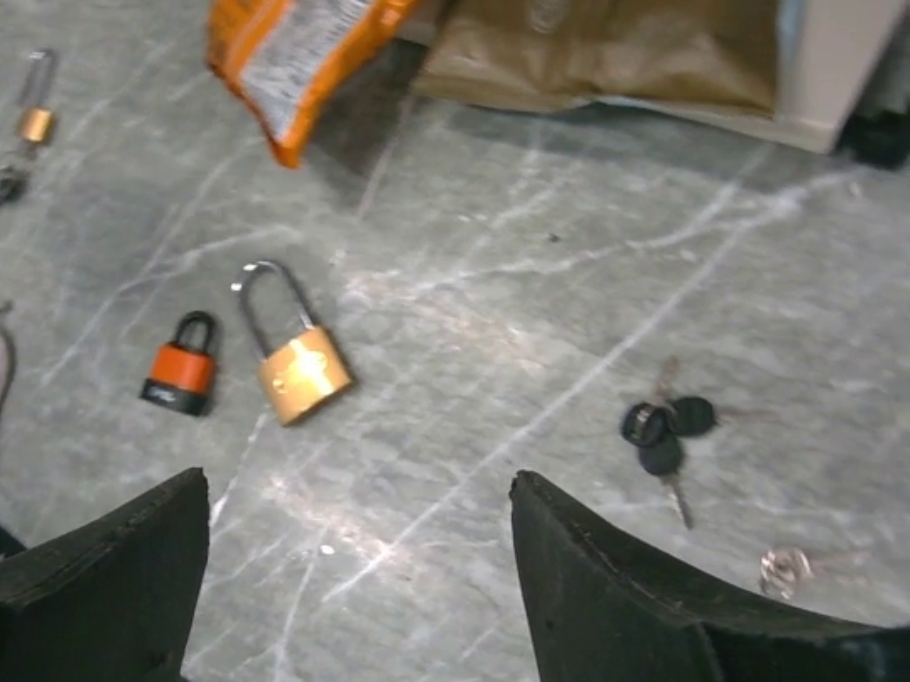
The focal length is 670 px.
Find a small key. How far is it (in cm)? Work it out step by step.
Location: (645, 422)
Endpoints: (622, 424), (667, 424)
Size in the image = 667 − 622 = 45 px
Actual size ≈ 2.3 cm
Distance from the camera = focal length × actual size ÷ size in the image = 670 × 2.3 ÷ 45 = 34.2 cm
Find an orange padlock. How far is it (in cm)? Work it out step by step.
Location: (184, 367)
Endpoints: (171, 409), (203, 313)
Size in the image = √((203 − 171)² + (409 − 313)²) = 101 px
Actual size ≈ 7.2 cm
Distance from the camera = focal length × actual size ÷ size in the image = 670 × 7.2 ÷ 101 = 47.8 cm
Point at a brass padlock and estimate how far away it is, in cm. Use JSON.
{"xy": [299, 375], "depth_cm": 42.9}
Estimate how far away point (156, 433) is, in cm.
48.6
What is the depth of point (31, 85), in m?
0.567
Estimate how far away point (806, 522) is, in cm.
33.4
